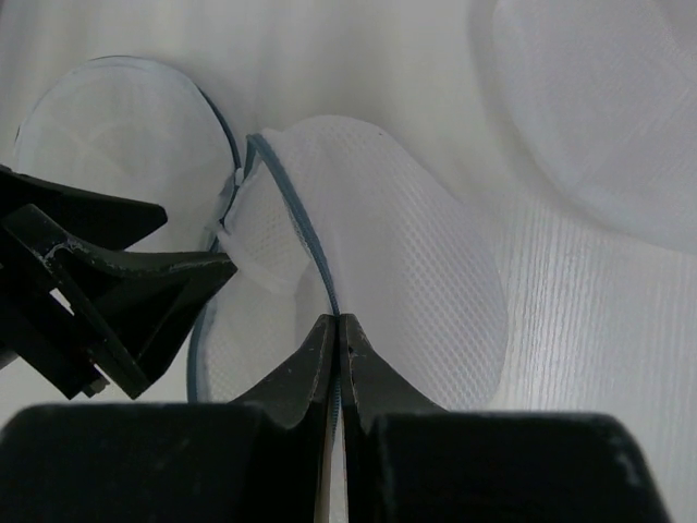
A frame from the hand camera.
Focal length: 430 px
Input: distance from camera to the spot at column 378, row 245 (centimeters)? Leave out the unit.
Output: 22.8
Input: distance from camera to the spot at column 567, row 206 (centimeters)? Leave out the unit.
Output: 23.4
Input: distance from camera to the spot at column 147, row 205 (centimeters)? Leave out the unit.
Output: 25.3
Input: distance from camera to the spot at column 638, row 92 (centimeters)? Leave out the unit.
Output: 18.8
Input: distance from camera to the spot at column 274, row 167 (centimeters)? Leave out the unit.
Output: 22.3
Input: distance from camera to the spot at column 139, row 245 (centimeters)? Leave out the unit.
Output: 28.3
